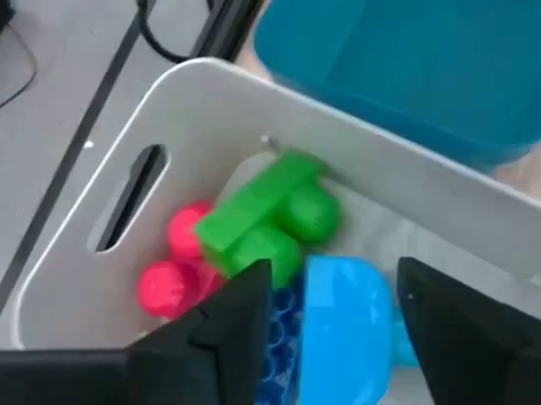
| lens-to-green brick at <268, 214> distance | 16.0 centimeters |
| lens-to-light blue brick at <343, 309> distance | 13.9 centimeters |
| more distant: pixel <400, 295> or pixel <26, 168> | pixel <26, 168> |
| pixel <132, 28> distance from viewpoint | 152.1 centimeters |
